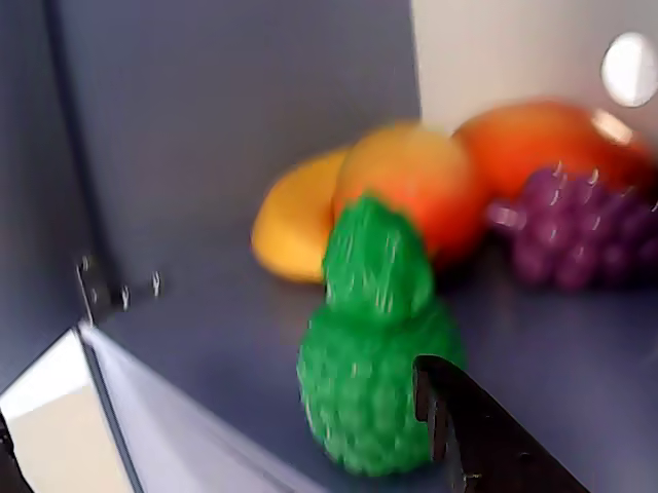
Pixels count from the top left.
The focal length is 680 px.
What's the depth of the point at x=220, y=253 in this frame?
Roughly 34.7 cm
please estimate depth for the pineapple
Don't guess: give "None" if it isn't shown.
Roughly 15.8 cm
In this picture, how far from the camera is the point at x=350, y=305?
Roughly 16.0 cm
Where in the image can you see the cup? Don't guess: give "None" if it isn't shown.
None
